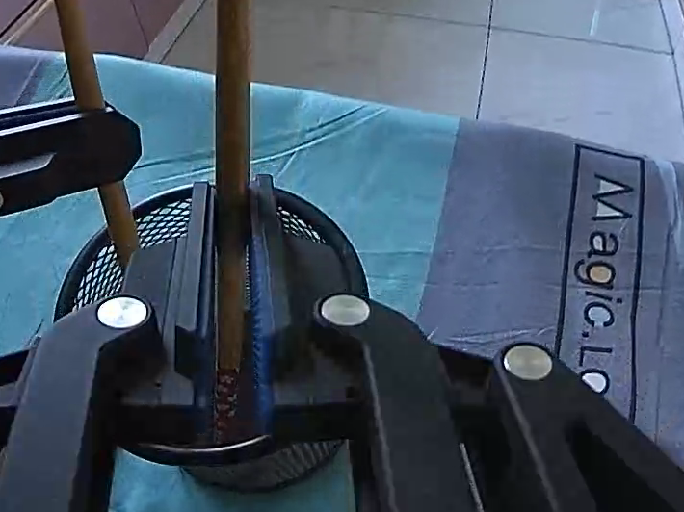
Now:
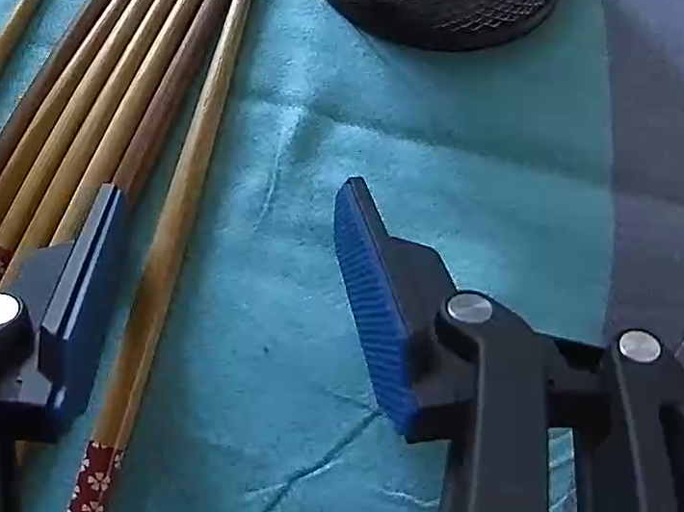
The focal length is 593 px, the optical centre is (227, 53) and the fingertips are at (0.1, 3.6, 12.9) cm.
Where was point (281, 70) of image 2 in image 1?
[126, 493]
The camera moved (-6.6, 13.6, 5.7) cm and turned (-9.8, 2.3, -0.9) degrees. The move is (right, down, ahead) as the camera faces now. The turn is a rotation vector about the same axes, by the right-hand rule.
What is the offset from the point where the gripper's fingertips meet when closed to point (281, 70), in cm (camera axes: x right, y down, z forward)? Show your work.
In image 1: (126, 493)
Lens distortion: too large to triangulate
Estimated depth ≈ 15.4 cm
Right of the camera = (x - centre x) * depth / focal length = (281 - 227) * 15.4 / 593 = 1.4 cm
Down from the camera = (y - centre y) * depth / focal length = (70 - 53) * 15.4 / 593 = 0.4 cm
Offset = (right, down, depth) - fingertips = (1.4, 0.4, 15.4) - (0.1, 3.6, 12.9) = (1.3, -3.2, 2.5) cm
Is that point where the fingertips would close? no
